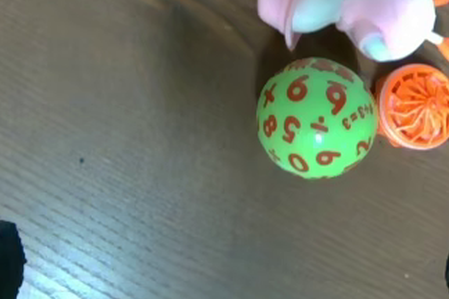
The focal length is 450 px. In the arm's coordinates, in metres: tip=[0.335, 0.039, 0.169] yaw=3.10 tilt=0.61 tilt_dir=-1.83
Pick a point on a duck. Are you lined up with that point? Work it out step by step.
Duck: at (377, 3)
Going straight down, the gripper lands at: (180, 183)
Error right in the picture ≈ 0.104 m
Error up in the picture ≈ 0.102 m
Picture right, in the arm's axes = (cos(yaw), sin(yaw)) = (cos(3.10), sin(3.10)) = (-0.999, 0.042)
Picture up, in the arm's axes = (-sin(yaw), cos(yaw)) = (-0.042, -0.999)
Move = error right * picture right + error up * picture up = 0.104 * (-0.999, 0.042) + 0.102 * (-0.042, -0.999) = (-0.108, -0.098) m
Goal = tip + move = (0.335, 0.039) + (-0.108, -0.098) = (0.227, -0.059) m
Length of the move = sqrt((-0.108)^2 + (-0.098)^2) = 0.146 m
Lined up (within 0.02 m)? 0.146 >= 0.02, so no
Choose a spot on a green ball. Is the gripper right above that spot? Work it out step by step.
Green ball: at (315, 114)
Going straight down, the gripper lands at: (180, 183)
Error right in the picture ≈ 0.061 m
Error up in the picture ≈ 0.039 m
Picture right, in the arm's axes = (cos(yaw), sin(yaw)) = (cos(3.10), sin(3.10)) = (-0.999, 0.042)
Picture up, in the arm's axes = (-sin(yaw), cos(yaw)) = (-0.042, -0.999)
Move = error right * picture right + error up * picture up = 0.061 * (-0.999, 0.042) + 0.039 * (-0.042, -0.999) = (-0.063, -0.036) m
Goal = tip + move = (0.335, 0.039) + (-0.063, -0.036) = (0.272, 0.003) m
Length of the move = sqrt((-0.063)^2 + (-0.036)^2) = 0.073 m
Lined up (within 0.02 m)? 0.073 >= 0.02, so no
